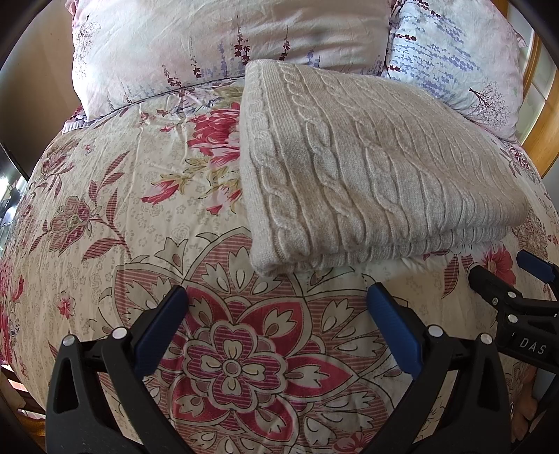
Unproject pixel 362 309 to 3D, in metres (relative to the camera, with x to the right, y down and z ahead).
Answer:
(0.046, 0.044, 0.104)

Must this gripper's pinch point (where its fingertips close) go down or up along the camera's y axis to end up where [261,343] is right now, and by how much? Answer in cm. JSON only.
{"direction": "down", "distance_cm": 2.3}

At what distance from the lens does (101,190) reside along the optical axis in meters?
0.152

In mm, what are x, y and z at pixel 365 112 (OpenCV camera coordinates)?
(54, -71, 111)

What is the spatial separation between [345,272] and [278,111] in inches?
3.95

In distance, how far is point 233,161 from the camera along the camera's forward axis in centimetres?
15.8

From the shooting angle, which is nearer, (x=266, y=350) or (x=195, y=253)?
(x=266, y=350)

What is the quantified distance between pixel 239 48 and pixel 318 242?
0.258 m

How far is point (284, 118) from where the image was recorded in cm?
10.7

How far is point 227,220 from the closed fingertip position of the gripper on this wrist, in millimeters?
51

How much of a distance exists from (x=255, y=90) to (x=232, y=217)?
93 millimetres

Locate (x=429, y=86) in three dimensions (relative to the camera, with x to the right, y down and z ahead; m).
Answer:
(0.238, -0.224, 0.219)

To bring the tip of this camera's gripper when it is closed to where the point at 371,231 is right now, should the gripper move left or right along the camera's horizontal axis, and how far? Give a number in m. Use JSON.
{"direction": "right", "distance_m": 0.044}

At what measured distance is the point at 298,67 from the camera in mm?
146

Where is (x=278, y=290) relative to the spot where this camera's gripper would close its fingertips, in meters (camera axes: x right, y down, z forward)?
(0.000, -0.002, -0.020)

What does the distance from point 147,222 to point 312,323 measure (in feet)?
0.418

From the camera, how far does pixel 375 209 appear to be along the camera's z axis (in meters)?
0.098

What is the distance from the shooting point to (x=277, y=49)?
204 mm

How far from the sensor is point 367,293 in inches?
4.13

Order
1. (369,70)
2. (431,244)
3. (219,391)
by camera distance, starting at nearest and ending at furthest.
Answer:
(219,391) < (431,244) < (369,70)

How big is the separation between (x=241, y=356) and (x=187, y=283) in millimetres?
51

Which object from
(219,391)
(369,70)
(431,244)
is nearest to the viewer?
(219,391)

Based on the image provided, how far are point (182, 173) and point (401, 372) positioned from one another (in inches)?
7.86

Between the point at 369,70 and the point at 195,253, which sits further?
the point at 369,70

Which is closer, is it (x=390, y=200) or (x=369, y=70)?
(x=390, y=200)

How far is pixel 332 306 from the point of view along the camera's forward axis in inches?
4.18

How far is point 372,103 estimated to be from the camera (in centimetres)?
12.0
